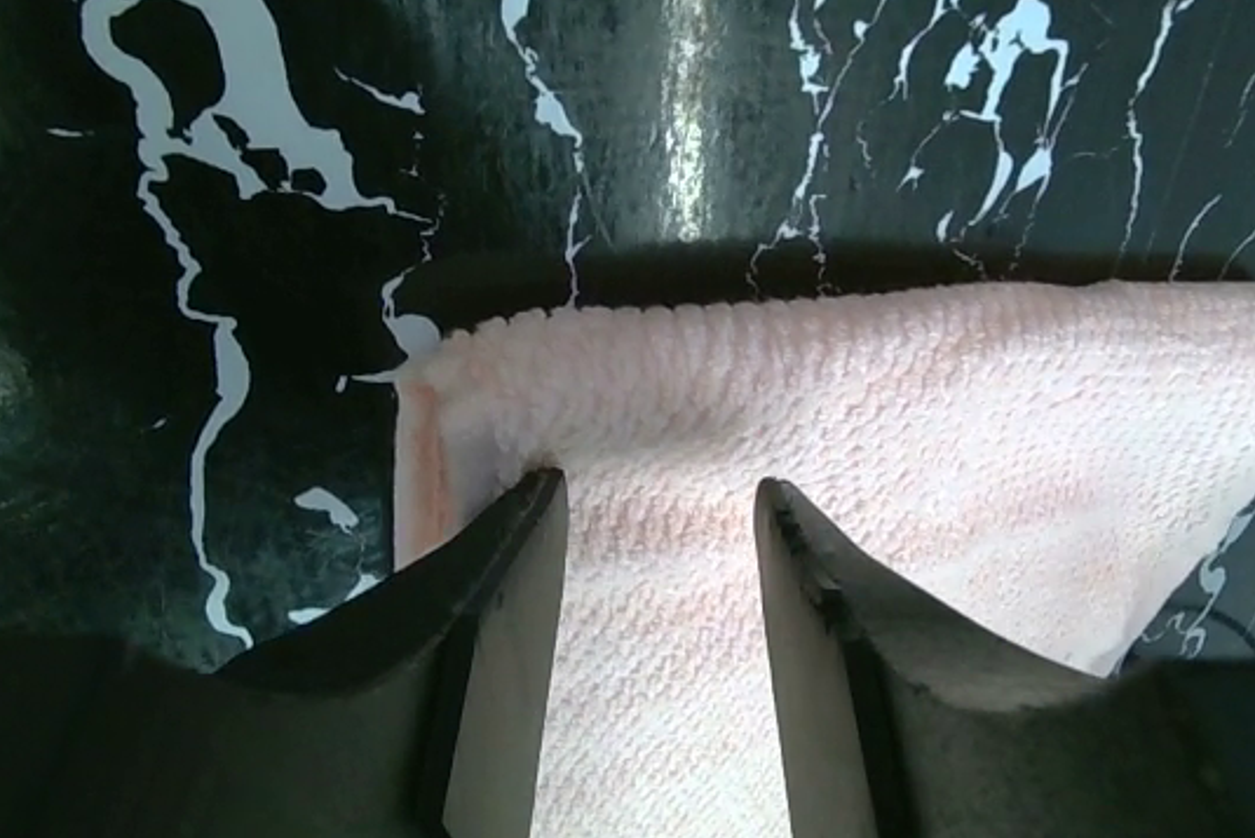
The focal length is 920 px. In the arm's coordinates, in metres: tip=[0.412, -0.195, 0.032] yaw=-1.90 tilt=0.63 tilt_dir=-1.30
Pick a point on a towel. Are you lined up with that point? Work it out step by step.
Towel: pixel (1040, 449)
Spot straight below the gripper: (638, 476)
Offset right in the picture ≈ 0.100 m
Offset up in the picture ≈ -0.025 m, after correcting for the viewing angle (in raw pixels, the point is above the landing spot)
Picture right, in the arm's axes = (cos(yaw), sin(yaw)) = (cos(-1.90), sin(-1.90)) = (-0.323, -0.946)
Picture up, in the arm's axes = (-sin(yaw), cos(yaw)) = (0.946, -0.323)
Move = offset right · picture right + offset up · picture up = 0.100 · (-0.323, -0.946) + (-0.025) · (0.946, -0.323) = (-0.056, -0.087) m
Goal = tip + move = (0.412, -0.195) + (-0.056, -0.087) = (0.356, -0.282) m
Distance to move = √((-0.056)² + (-0.087)²) = 0.103 m
Lined up (within 0.02 m)? 0.103 ≥ 0.02, so no
